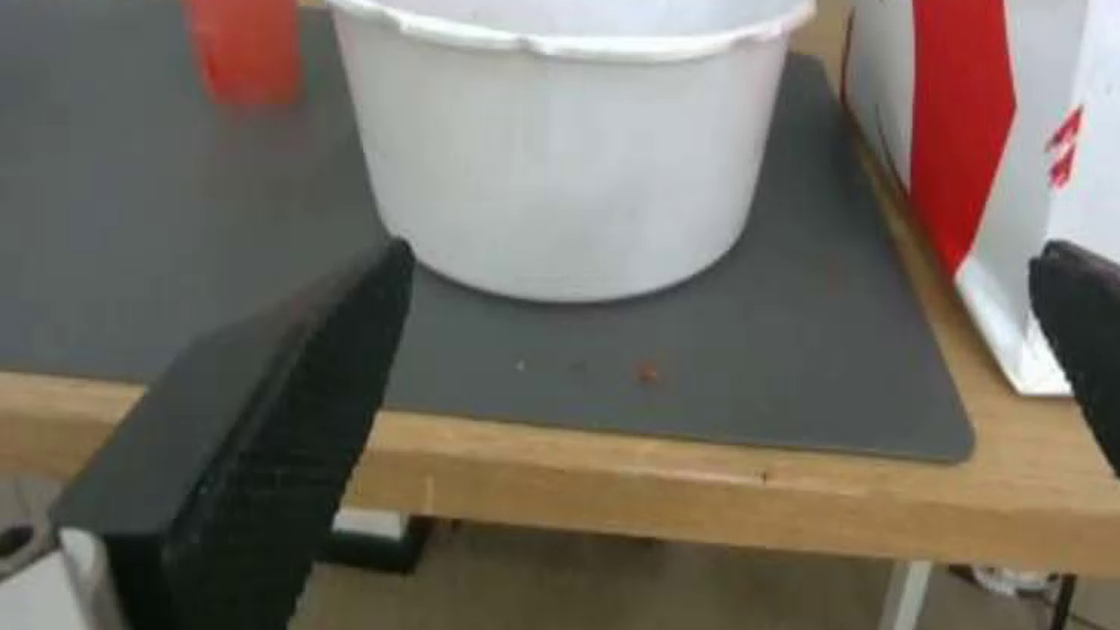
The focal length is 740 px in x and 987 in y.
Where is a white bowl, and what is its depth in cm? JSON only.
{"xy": [563, 96], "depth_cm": 26.2}
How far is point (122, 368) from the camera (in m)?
0.265
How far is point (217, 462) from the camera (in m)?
0.072
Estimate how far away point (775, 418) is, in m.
0.276
